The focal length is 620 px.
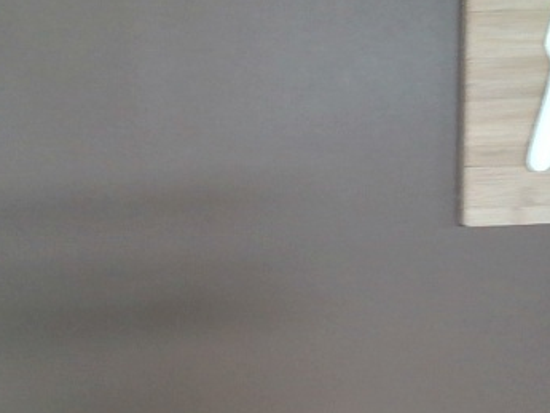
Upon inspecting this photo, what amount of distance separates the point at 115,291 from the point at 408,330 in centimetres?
28.5

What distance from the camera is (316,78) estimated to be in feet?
1.832

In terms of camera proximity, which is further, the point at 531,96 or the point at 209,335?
the point at 209,335

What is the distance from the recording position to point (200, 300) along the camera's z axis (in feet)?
1.924

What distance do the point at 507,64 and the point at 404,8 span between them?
102 millimetres

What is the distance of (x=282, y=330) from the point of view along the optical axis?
0.590 m

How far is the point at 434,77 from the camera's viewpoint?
557 millimetres

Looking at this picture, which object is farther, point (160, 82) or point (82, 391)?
point (82, 391)

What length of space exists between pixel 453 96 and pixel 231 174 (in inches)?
8.31

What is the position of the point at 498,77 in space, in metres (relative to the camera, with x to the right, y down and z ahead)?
(0.194, -0.112, 0.544)

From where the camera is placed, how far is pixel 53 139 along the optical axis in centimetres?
56.8

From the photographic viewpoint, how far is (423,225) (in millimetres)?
575

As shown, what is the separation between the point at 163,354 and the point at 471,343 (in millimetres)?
301

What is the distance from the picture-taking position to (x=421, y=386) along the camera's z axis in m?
0.597

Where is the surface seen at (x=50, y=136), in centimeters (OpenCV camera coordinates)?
(-20.2, -6.2, 56.7)

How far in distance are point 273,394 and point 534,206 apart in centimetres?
30.6

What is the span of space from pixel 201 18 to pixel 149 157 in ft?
0.425

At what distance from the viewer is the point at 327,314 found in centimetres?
58.8

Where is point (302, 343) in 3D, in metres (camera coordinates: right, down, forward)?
(0.026, 0.134, 0.592)

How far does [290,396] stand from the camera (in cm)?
59.9
